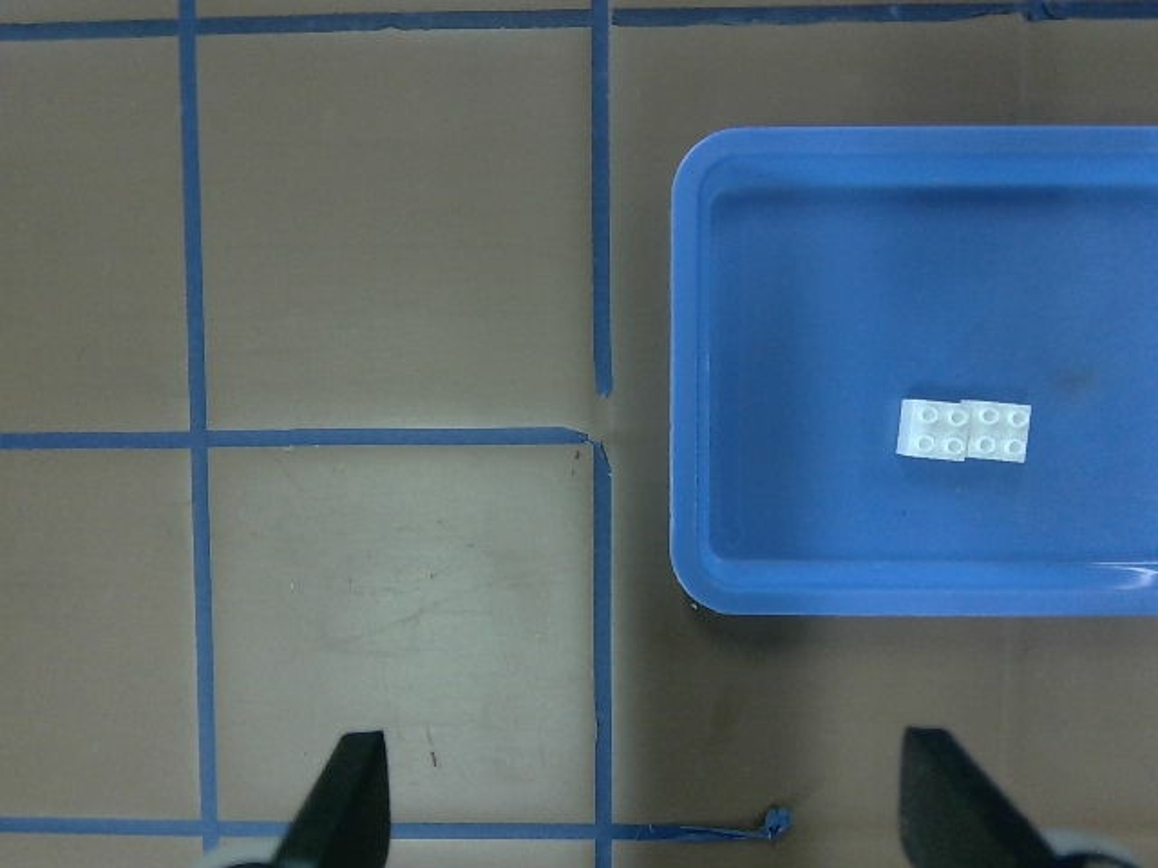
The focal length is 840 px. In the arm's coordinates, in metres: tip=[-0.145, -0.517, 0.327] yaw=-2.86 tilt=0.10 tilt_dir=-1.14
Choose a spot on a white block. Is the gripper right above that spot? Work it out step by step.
White block: pixel (934, 425)
Where the gripper would land: (619, 529)
Gap right in the image ≈ 0.176 m
Gap up in the image ≈ 0.056 m
Image right, in the arm's axes = (cos(yaw), sin(yaw)) = (cos(-2.86), sin(-2.86)) = (-0.961, -0.278)
Image up, in the arm's axes = (-sin(yaw), cos(yaw)) = (0.278, -0.961)
Move = gap right × image right + gap up × image up = 0.176 × (-0.961, -0.278) + 0.056 × (0.278, -0.961) = (-0.154, -0.103) m
Target = tip + move = (-0.145, -0.517) + (-0.154, -0.103) = (-0.299, -0.620) m
Length of the move = √((-0.154)² + (-0.103)²) = 0.185 m
Lined up (within 0.02 m)? 0.185 ≥ 0.02, so no
